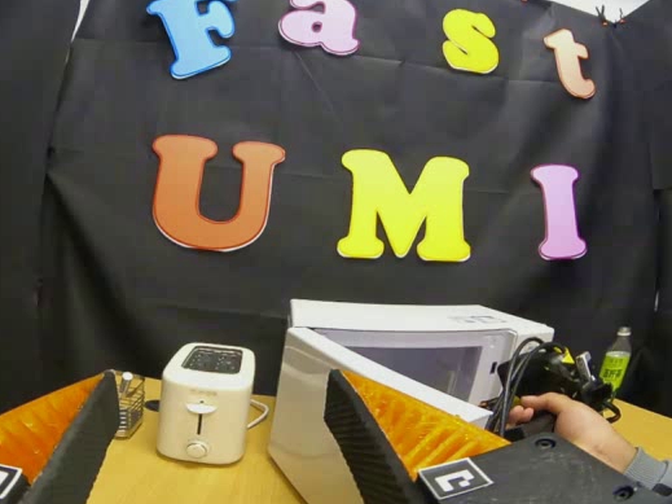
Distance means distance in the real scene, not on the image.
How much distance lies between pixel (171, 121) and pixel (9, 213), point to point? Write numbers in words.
Forty-five centimetres.
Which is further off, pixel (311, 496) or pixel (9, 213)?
Pixel (9, 213).
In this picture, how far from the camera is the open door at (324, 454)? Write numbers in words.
Thirty-nine centimetres.
